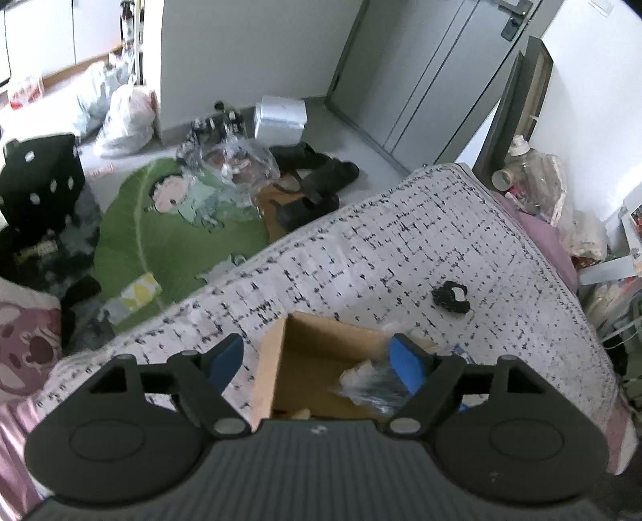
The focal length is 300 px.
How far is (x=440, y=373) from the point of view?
0.275 feet

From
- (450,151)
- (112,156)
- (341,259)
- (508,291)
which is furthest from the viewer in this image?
(450,151)

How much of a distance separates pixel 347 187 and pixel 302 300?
908 mm

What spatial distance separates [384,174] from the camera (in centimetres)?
130.6

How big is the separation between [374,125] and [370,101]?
12.5 centimetres

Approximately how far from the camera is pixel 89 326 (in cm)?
61.9

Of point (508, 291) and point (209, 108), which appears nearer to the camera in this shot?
point (508, 291)

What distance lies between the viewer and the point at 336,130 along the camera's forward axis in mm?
1387

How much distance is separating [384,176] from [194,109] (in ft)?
2.902

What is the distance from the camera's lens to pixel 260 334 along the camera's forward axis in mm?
319

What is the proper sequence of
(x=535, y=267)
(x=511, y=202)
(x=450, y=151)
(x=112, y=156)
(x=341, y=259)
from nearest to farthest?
(x=341, y=259) → (x=535, y=267) → (x=511, y=202) → (x=112, y=156) → (x=450, y=151)

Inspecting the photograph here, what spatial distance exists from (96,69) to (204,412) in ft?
4.593

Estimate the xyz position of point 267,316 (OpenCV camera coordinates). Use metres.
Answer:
(-0.056, 0.056, 0.331)

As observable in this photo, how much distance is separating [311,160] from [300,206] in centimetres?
26.9

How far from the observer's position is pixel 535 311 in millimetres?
464

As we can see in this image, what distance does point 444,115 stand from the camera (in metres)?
1.053

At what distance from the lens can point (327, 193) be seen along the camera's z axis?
103.6 cm

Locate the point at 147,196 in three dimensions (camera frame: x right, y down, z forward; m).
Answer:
(-0.581, -0.241, 0.886)

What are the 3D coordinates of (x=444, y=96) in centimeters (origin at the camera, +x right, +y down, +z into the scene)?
(52.4, -70.3, 100.5)

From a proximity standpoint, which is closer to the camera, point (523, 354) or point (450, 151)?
point (523, 354)

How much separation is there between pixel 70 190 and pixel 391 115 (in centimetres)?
135.8

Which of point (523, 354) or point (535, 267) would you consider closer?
point (523, 354)

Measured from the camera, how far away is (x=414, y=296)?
0.406 metres
